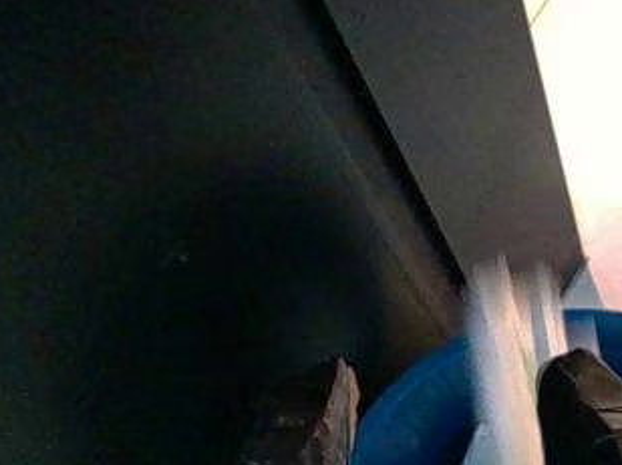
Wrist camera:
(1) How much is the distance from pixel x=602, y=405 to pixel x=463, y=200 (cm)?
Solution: I'd say 41.8 cm.
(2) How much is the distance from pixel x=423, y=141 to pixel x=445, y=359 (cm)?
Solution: I'd say 13.8 cm.
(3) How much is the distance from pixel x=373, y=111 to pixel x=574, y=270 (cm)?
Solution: I'd say 33.3 cm.
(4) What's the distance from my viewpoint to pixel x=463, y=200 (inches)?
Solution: 19.4 in, roughly.
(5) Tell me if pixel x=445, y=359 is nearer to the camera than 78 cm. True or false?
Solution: True
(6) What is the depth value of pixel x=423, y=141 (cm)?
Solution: About 44.2 cm.
